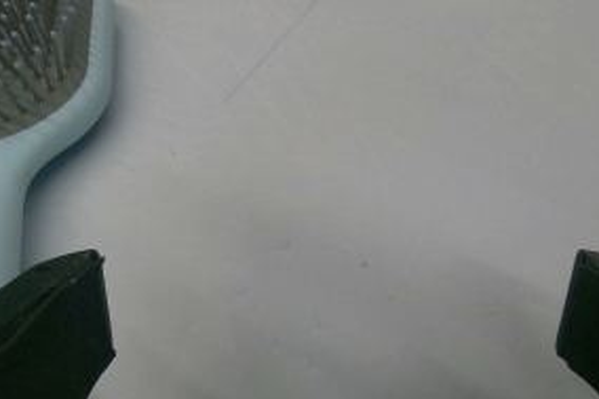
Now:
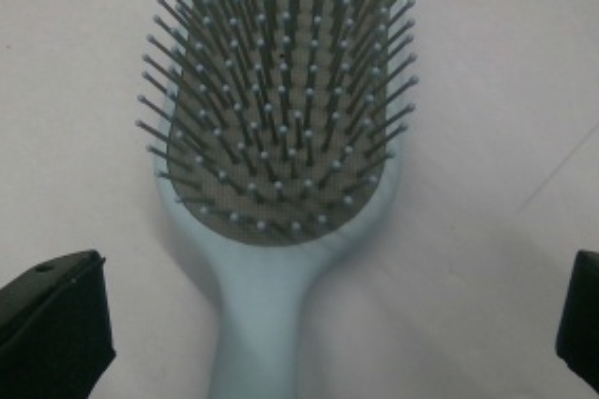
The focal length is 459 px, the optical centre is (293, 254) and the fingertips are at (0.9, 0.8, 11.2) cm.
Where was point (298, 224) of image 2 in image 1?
[11, 119]
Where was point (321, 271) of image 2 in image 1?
[44, 157]
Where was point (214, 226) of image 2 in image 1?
out of view
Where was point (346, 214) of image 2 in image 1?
[54, 105]
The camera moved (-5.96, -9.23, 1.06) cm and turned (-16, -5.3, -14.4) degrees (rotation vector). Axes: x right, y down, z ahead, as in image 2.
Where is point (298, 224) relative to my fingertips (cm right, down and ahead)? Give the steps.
In image 1: (11, 119)
Lens distortion: small
Corrected for the turn = (11, 119) rotated by (16, 5.3, 14.4) degrees = (91, -96)
Shift in y = -96 - 224 = -320 px
Pixels from centre = -96 - 254 = -350 px
Depth = (focal length · move down - pixels from centre · move ahead) / shift = (459 · (-9.23) - (-350) · 1.06) / (-320) = (-4236.57 - (-371)) / (-320) = -3865.57 / (-320) = 12.1 cm
Right of the camera = (x - centre x) · depth / focal length = (298 - 293) · 12.1 / 459 = 0.1 cm
Down from the camera = (y - centre y) · depth / focal length = (224 - 254) · 12.1 / 459 = -0.8 cm
Offset = (right, down, depth) - fingertips = (0.1, -0.8, 12.1) - (0.9, 0.8, 11.2) = (-0.8, -1.6, 0.9) cm
Would closing now pinch that exact spot? maybe
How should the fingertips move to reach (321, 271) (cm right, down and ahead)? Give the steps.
In image 1: (44, 157)
Lens distortion: small
Corrected for the turn = (44, 157) rotated by (16, 5.3, 14.4) degrees = (120, -42)
Shift in y = -42 - 271 = -313 px
Pixels from centre = -42 - 254 = -296 px
Depth = (focal length · move down - pixels from centre · move ahead) / shift = (459 · (-9.23) - (-296) · 1.06) / (-313) = (-4236.57 - (-313.76)) / (-313) = -3922.81 / (-313) = 12.5 cm
Right of the camera = (x - centre x) · depth / focal length = (321 - 293) · 12.5 / 459 = 0.8 cm
Down from the camera = (y - centre y) · depth / focal length = (271 - 254) · 12.5 / 459 = 0.5 cm
Offset = (right, down, depth) - fingertips = (0.8, 0.5, 12.5) - (0.9, 0.8, 11.2) = (-0.1, -0.3, 1.3) cm
Would closing now pinch that exact spot? maybe
